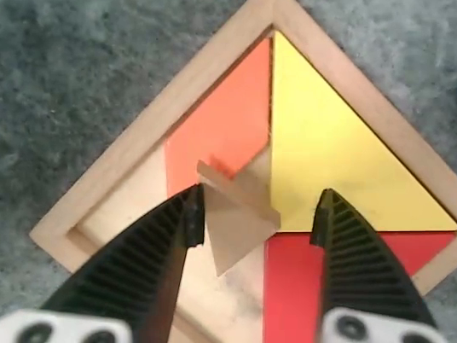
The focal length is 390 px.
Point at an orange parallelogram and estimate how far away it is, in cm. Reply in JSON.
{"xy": [219, 125], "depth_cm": 13.3}
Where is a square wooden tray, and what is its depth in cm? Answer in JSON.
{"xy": [117, 168], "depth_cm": 13.6}
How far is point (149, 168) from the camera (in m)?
0.141
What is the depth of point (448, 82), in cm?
13.8
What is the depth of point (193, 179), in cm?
13.8
